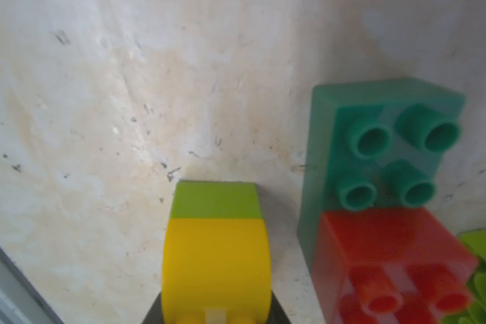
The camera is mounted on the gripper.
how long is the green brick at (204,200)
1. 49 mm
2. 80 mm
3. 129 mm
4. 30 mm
4. 30 mm
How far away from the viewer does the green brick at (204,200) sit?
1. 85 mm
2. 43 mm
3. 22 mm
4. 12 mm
1. 85 mm
